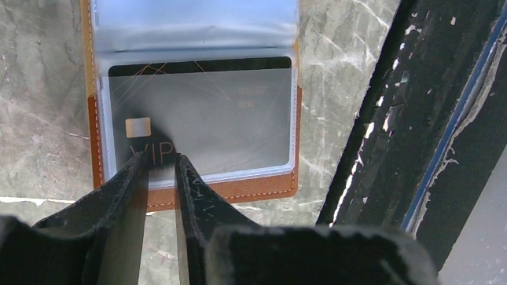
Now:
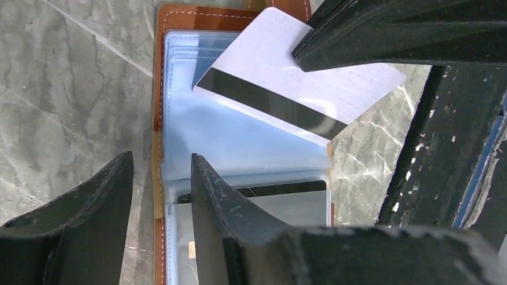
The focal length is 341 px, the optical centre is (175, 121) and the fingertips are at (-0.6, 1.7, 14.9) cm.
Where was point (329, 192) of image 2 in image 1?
[295, 72]
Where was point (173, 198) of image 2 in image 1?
[105, 70]
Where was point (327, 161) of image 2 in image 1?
[291, 36]
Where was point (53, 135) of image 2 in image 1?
out of view
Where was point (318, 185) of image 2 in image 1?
[281, 62]
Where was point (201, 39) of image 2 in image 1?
out of view
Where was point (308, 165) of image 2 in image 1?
[268, 39]
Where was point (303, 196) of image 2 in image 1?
[261, 74]
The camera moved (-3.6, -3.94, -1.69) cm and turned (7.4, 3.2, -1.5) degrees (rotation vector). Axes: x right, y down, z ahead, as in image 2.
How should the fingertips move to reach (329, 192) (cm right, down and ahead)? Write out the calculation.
Match in image 1: (295, 72)
Lens distortion: small
Without the rotation = (295, 72) rotated by (-7.4, -3.2, 1.5) degrees = (274, 120)
Disparity in y = 120 - 192 = -72 px
Pixels from centre = 120 - 121 = -1 px
Depth = (focal length × move down - pixels from centre × move ahead) / disparity = (341 × (-3.94) - (-1) × (-1.69)) / (-72) = (-1343.54 - 1.69) / (-72) = -1345.23 / (-72) = 18.7 cm
Right of the camera = (x - centre x) × depth / focal length = (329 - 175) × 18.7 / 341 = 8.4 cm
Down from the camera = (y - centre y) × depth / focal length = (192 - 121) × 18.7 / 341 = 3.9 cm
From the fingertips = (right, down, depth) - fingertips = (8.4, 3.9, 18.7) - (-0.6, 1.7, 14.9) = (9.0, 2.2, 3.8) cm
Would closing now pinch that exact spot? no
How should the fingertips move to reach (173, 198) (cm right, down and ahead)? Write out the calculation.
Match in image 1: (105, 70)
Lens distortion: small
Without the rotation = (105, 70) rotated by (-7.4, -3.2, 1.5) degrees = (87, 112)
Disparity in x = 87 - 173 = -86 px
Pixels from centre = 87 - 175 = -88 px
Depth = (focal length × move right - pixels from centre × move ahead) / disparity = (341 × (-3.6) - (-88) × (-1.69)) / (-86) = (-1227.6 - 148.72) / (-86) = -1376.32 / (-86) = 16.0 cm
Right of the camera = (x - centre x) × depth / focal length = (173 - 175) × 16.0 / 341 = -0.1 cm
Down from the camera = (y - centre y) × depth / focal length = (198 - 121) × 16.0 / 341 = 3.6 cm
From the fingertips = (right, down, depth) - fingertips = (-0.1, 3.6, 16.0) - (-0.6, 1.7, 14.9) = (0.5, 1.9, 1.1) cm
Would closing now pinch that exact spot? no
